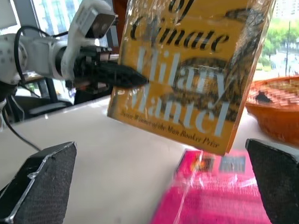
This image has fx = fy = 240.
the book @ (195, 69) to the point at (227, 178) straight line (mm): 129
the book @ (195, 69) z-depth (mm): 241
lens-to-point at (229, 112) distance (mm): 229
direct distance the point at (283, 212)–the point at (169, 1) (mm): 227
